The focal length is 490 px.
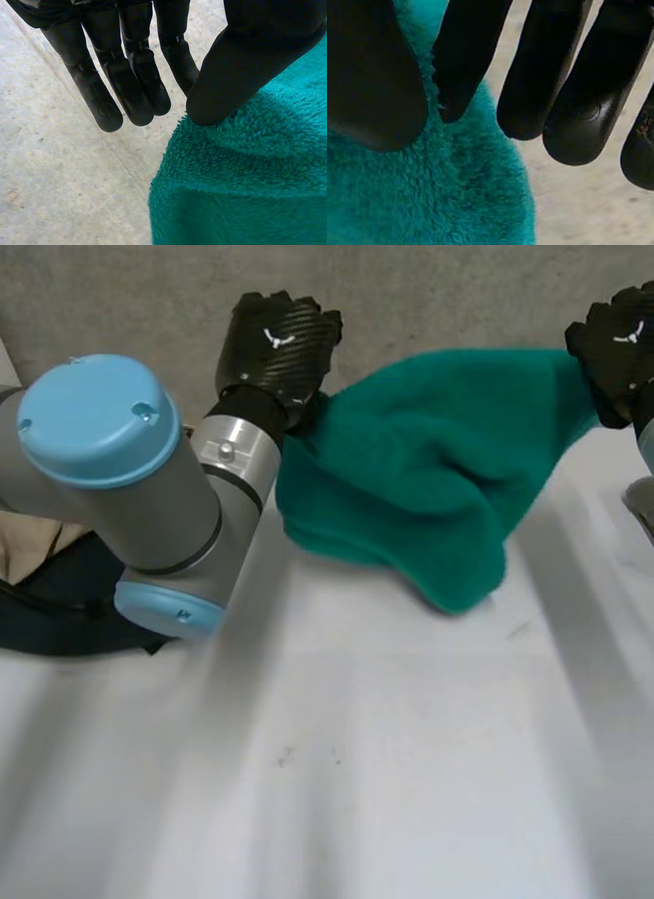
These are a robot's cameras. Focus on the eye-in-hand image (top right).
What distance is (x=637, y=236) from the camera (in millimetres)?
517

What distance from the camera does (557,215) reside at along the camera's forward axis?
1.750ft

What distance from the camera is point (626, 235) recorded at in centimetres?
51.9

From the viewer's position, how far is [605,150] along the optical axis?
0.54 metres
